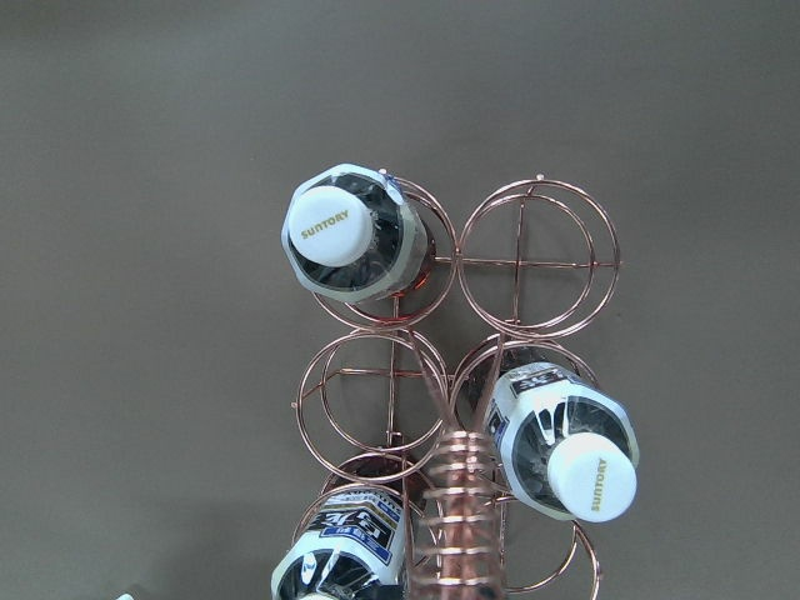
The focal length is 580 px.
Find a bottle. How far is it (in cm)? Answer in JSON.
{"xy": [359, 244], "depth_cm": 23.6}
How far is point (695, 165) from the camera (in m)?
0.413
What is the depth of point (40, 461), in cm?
46.2
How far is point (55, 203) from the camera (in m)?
0.449
